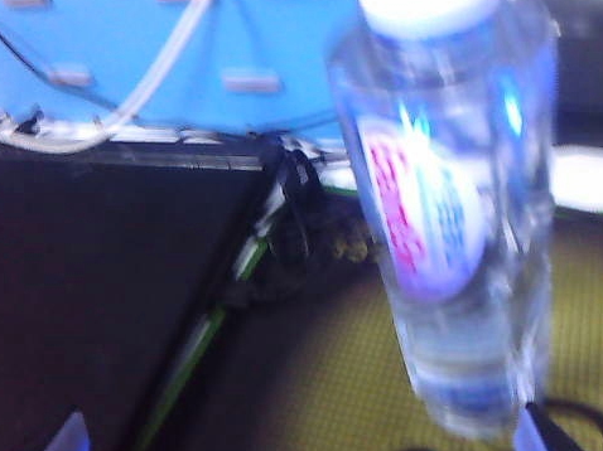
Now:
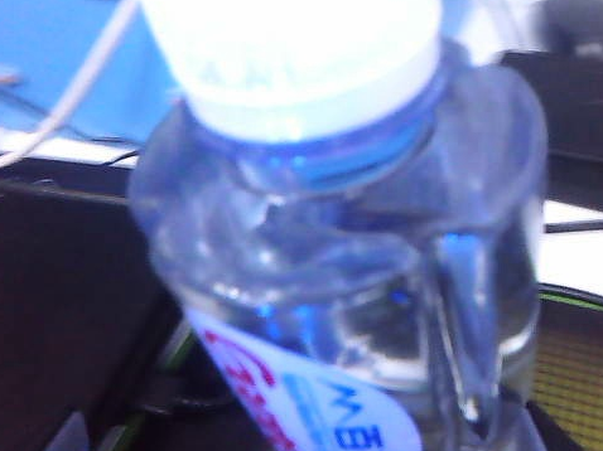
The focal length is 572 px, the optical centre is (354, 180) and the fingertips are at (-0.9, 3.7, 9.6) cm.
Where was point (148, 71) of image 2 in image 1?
[210, 62]
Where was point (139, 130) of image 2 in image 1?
[202, 115]
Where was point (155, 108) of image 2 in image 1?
[215, 95]
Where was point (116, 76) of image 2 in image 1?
[183, 68]
